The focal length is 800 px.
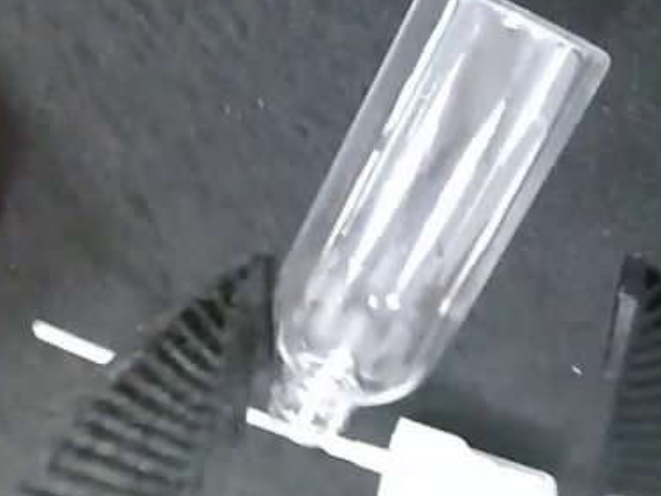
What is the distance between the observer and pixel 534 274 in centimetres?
19.9

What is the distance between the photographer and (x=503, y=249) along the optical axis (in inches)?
7.79

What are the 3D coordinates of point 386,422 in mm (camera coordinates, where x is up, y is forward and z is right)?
(-47, 221, 15)

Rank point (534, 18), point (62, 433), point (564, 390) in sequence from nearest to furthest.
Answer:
point (62, 433)
point (534, 18)
point (564, 390)

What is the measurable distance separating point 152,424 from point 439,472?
0.123 m

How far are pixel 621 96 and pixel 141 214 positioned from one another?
126 mm

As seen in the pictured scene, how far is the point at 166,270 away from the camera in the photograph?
22.0 cm

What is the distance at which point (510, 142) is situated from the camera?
18.5 centimetres

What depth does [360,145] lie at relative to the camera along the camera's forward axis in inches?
7.75

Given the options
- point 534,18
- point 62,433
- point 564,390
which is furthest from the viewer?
point 564,390

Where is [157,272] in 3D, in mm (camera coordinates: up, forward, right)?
(-6, 220, -47)

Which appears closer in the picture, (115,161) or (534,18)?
(534,18)

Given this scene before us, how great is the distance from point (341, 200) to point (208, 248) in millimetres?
39

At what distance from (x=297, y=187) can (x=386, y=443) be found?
0.245 ft

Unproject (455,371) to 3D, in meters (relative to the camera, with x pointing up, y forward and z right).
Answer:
(-0.032, 0.212, 0.033)

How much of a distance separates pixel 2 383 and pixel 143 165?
8.3 centimetres

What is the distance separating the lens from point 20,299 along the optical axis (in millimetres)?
232

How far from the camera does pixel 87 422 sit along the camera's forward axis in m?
0.096

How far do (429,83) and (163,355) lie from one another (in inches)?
4.14

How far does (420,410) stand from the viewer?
0.713 feet

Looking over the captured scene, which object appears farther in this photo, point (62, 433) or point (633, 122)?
point (633, 122)

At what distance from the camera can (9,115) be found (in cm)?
21.4

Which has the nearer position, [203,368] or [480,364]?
[203,368]
